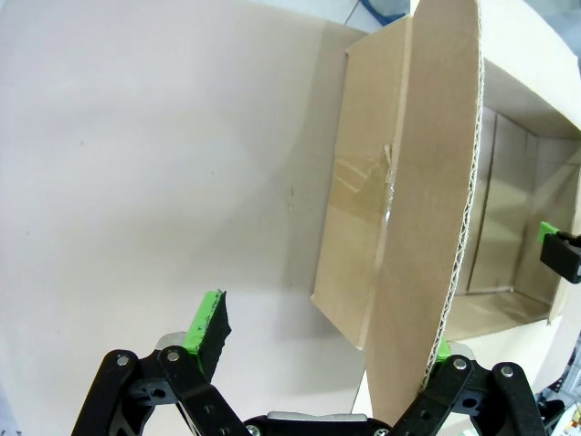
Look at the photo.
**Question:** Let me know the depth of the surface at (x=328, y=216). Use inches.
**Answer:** roughly 12.1 in

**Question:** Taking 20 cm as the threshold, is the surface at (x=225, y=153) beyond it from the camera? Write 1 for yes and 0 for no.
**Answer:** 1

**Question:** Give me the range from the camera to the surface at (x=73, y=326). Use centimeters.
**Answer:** roughly 26.0 cm

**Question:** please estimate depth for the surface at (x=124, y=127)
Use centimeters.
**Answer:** roughly 24.8 cm

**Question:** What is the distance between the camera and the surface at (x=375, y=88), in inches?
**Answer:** roughly 9.3 in

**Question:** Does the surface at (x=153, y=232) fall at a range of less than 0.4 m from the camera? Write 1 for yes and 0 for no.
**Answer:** 1

